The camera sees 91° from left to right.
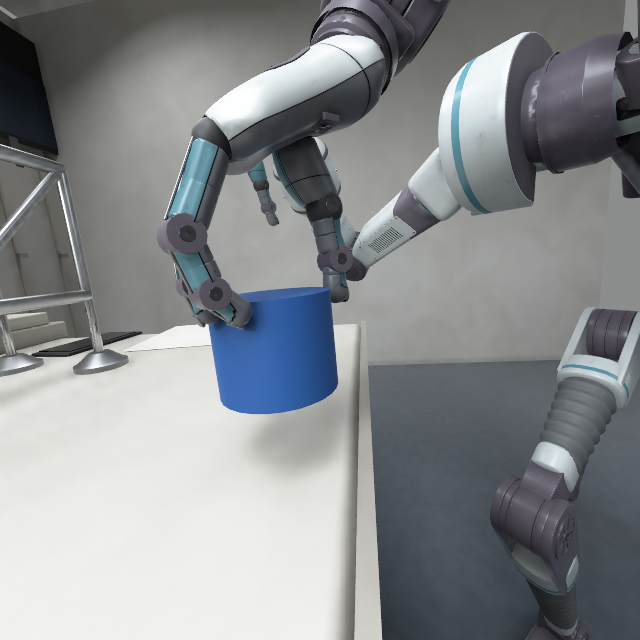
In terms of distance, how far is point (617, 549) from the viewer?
3.051 feet

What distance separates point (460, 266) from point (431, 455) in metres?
1.548

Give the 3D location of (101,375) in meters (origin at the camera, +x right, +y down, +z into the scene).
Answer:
(-0.387, 0.098, 0.555)

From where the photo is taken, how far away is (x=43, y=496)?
25.2 centimetres

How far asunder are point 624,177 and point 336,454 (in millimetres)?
618

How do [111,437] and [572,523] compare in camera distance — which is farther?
[572,523]

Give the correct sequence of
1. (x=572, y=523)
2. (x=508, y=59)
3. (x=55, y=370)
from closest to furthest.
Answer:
1. (x=508, y=59)
2. (x=572, y=523)
3. (x=55, y=370)

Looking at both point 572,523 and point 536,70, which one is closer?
point 536,70

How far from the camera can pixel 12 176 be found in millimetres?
2305

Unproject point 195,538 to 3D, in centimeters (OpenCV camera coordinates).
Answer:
(-8.0, 14.0, 20.1)

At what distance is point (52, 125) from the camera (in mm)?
2628

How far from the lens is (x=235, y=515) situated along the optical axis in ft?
0.713

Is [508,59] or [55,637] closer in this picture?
[55,637]

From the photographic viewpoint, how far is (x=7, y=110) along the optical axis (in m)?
2.293

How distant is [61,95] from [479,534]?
3.982 m

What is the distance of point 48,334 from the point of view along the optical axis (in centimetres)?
90.5

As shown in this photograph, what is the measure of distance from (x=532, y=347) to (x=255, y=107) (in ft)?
9.464

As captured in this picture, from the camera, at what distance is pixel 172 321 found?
2838 millimetres

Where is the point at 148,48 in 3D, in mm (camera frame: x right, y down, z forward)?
(-1323, -2094, 2417)

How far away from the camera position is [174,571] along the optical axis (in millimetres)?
180

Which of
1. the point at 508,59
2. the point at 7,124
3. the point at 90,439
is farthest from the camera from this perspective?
the point at 7,124

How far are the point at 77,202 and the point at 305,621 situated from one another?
3538mm

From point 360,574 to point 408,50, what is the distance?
355 mm
